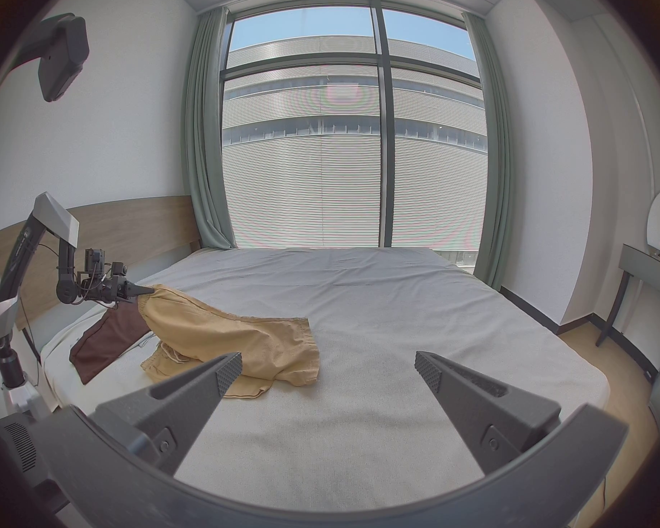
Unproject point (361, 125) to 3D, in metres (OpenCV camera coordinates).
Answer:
(0.255, -1.114, 1.285)

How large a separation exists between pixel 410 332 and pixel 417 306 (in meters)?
0.16

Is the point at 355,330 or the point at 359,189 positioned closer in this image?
the point at 355,330

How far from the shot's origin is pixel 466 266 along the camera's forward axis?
1502mm

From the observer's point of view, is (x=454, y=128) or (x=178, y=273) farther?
(x=454, y=128)

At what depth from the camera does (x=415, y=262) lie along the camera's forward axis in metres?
1.10

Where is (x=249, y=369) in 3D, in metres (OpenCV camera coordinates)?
(-0.175, 0.232, 0.357)

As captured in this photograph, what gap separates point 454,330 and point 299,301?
53.7 centimetres

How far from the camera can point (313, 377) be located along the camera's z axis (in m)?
0.35

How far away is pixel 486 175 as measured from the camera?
4.085 feet

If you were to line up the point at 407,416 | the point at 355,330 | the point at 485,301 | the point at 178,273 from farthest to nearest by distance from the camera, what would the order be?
the point at 178,273 > the point at 485,301 > the point at 355,330 > the point at 407,416

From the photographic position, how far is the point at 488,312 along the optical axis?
0.55 m

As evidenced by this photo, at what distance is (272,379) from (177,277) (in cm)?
90.1

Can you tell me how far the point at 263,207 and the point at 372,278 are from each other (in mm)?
1088

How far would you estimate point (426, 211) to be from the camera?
1389 mm

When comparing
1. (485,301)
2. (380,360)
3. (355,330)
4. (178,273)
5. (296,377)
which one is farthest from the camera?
(178,273)

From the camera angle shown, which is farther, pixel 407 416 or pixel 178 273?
pixel 178 273

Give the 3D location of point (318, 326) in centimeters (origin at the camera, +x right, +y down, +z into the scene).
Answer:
(-3.5, 18.7, 54.8)

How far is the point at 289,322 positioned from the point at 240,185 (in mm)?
1369

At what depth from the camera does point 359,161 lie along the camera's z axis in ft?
4.52

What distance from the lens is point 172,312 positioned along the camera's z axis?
1.028 feet

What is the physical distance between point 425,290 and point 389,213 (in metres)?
0.82

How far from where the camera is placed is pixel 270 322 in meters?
0.45
